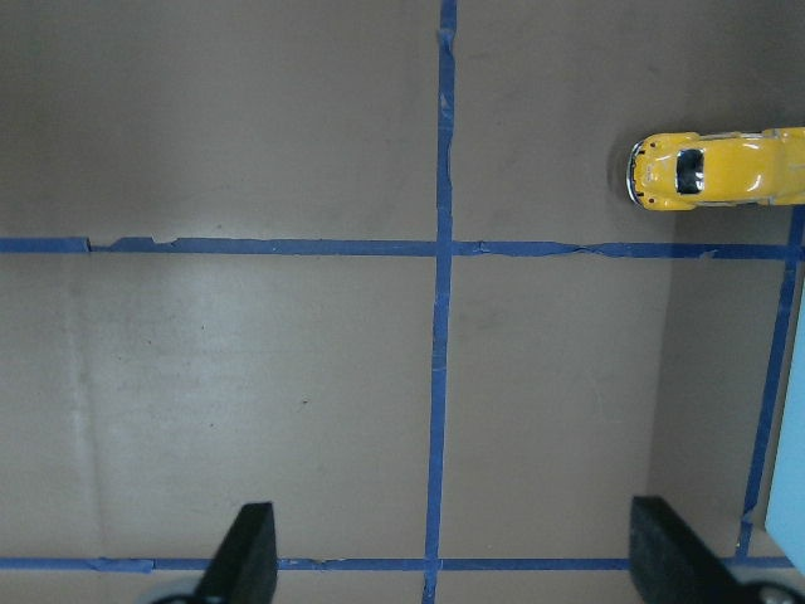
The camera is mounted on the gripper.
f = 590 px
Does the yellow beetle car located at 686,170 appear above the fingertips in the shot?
yes
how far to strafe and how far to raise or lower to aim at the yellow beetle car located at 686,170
right: 157mm, up: 115mm
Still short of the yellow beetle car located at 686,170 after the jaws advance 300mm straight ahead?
no
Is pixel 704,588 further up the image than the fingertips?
no
